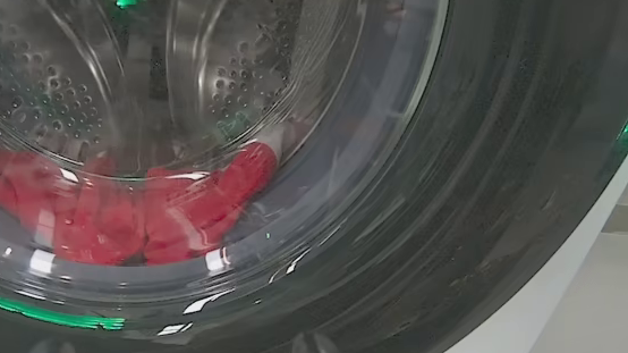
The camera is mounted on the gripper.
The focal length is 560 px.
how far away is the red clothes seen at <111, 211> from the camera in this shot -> It's 34.5 cm away.
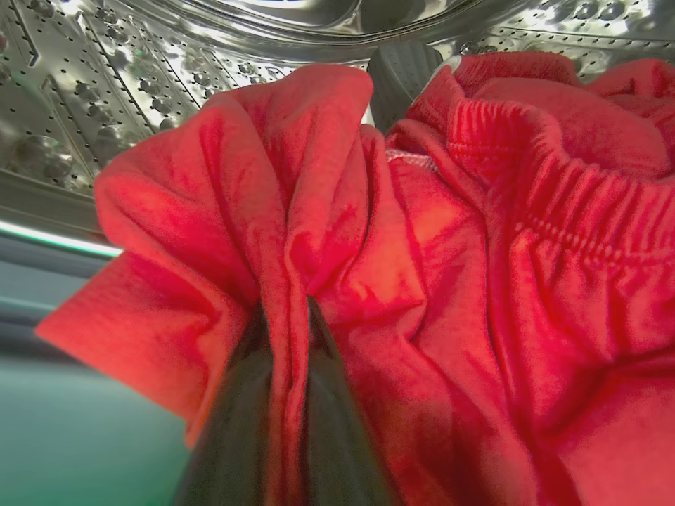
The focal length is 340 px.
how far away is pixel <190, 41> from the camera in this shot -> It's 30.1 cm away.
